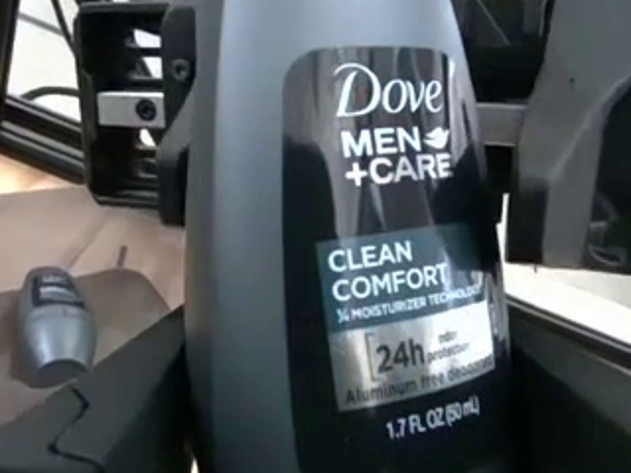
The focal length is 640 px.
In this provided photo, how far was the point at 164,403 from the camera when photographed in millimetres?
78

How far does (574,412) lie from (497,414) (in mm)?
10

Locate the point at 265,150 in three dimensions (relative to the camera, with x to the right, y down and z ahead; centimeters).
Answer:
(-0.6, -1.0, 7.6)

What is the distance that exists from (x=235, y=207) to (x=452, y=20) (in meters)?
0.040

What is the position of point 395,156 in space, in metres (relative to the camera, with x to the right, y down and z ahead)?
(0.009, -0.010, 0.078)

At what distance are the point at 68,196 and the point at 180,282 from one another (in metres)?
0.104

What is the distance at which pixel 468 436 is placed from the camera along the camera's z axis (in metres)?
0.079

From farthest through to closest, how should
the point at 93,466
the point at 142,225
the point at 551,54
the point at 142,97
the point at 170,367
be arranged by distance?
the point at 142,225 > the point at 142,97 > the point at 551,54 > the point at 170,367 > the point at 93,466

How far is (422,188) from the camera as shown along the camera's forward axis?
0.079 metres

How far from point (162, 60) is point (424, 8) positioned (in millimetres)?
91

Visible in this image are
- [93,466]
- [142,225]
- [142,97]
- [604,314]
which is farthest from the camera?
[604,314]

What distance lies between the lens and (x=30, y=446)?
60mm

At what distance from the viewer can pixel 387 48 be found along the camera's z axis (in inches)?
3.09

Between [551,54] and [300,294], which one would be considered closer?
[300,294]

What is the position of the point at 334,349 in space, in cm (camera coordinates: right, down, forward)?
(0.2, 1.3, 7.4)

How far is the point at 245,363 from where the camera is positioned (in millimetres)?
76

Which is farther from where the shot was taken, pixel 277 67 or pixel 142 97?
pixel 142 97

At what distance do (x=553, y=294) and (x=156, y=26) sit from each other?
0.646 metres

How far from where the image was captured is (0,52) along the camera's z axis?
51.9 cm

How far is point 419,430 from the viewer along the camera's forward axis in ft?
0.249

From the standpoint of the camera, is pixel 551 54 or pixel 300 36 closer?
pixel 300 36

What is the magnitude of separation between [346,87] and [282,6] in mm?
13

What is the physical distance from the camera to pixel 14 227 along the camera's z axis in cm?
41.4
